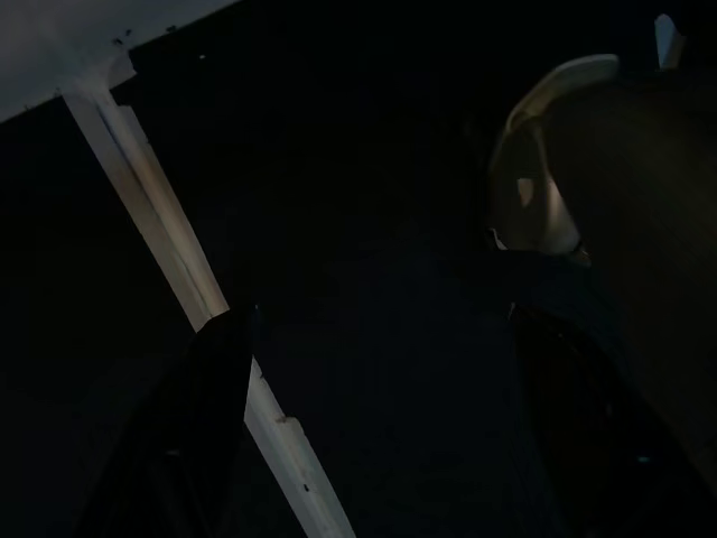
Of the spot at (373, 339) and the spot at (564, 339), is the latter farther from the camera?
Nope
Of the spot at (371, 271) and the spot at (296, 497), is the latter farther from the camera?
Yep
Of the pale table leg seen at (167, 247) and the spot at (336, 485), is the latter farther from the camera?
Yep
i need the depth for the spot at (147, 183)
Report lengths in inches. Roughly is fine.
21
Please tell me the depth of the spot at (185, 206) as seen from the camera. Report lengths in inches. Roughly is fine.
21
